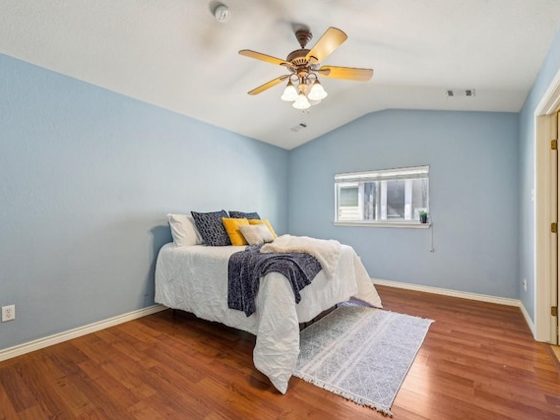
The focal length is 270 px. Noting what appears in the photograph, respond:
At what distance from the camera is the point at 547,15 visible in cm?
171

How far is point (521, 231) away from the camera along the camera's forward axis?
10.4ft

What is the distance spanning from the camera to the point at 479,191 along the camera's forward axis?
3535mm

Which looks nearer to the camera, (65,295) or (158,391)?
(158,391)

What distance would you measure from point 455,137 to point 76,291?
4724 millimetres

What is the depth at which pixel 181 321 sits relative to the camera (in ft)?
9.53

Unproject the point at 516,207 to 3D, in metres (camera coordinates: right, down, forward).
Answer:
(2.87, -0.04, 3.31)

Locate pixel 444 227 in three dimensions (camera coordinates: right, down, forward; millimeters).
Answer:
(2272, 246, 3769)

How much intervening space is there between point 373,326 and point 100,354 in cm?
238

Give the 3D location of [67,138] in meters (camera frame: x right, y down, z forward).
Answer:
(-1.93, -0.65, 2.50)

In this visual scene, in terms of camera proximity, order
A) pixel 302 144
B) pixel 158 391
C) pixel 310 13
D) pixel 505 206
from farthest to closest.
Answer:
pixel 302 144 → pixel 505 206 → pixel 310 13 → pixel 158 391

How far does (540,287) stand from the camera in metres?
2.35

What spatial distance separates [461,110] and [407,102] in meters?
0.67

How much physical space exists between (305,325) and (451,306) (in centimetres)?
189

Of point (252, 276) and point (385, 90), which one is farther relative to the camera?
point (385, 90)

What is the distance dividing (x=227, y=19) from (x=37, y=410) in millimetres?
2837

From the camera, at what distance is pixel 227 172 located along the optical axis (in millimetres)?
4141

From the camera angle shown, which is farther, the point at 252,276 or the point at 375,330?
the point at 375,330

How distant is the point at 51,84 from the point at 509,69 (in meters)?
4.02

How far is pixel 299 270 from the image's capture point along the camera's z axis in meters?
2.08

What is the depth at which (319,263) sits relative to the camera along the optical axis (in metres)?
2.36

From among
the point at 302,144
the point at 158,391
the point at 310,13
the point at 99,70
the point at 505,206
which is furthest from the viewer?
the point at 302,144

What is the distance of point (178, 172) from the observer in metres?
3.45
